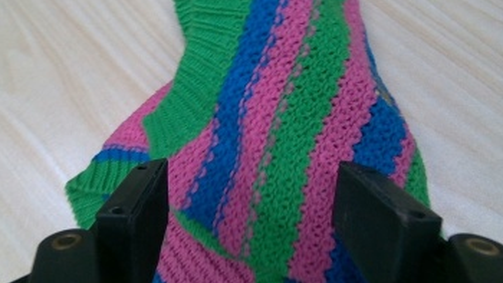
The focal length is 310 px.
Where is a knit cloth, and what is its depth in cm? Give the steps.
Location: (275, 107)
Edges: (95, 157), (420, 157)
Apparent size = 420 - 95 = 325 px
Real size ≈ 13.3 cm
Depth = focal length × real size / apparent size = 310 × 13.3 / 325 = 12.7 cm
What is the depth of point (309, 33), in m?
0.132
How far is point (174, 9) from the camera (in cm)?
16.5
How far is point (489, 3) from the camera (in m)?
0.140
